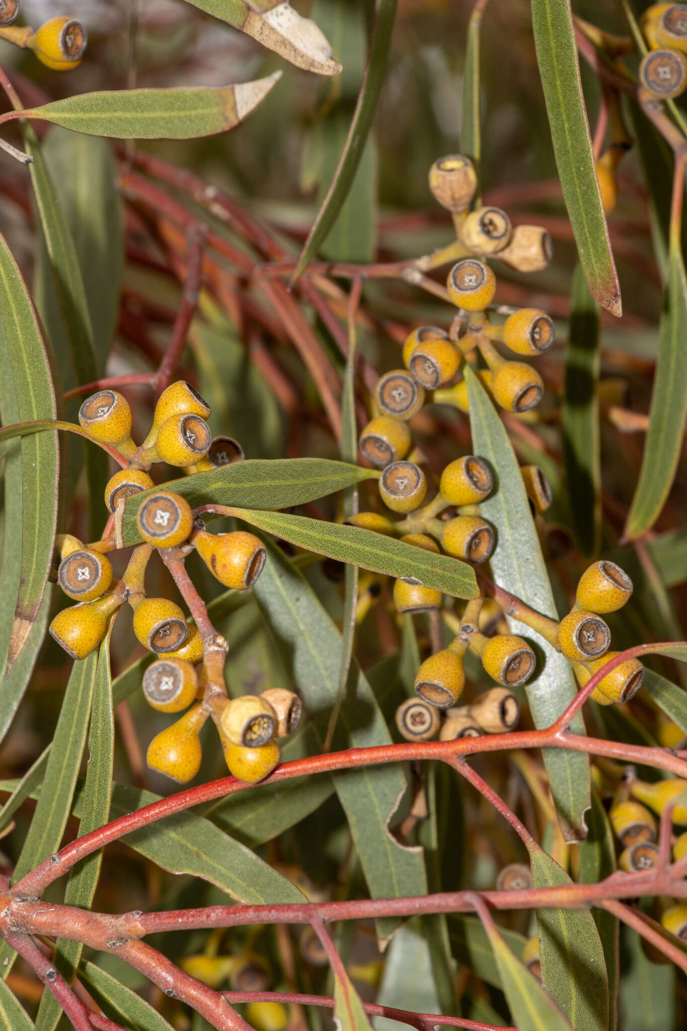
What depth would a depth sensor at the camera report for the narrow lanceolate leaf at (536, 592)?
9.6 inches

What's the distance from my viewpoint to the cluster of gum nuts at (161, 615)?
8.2 inches

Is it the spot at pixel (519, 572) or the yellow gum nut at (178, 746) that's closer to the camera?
the yellow gum nut at (178, 746)

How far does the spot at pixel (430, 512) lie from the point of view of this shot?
9.6 inches

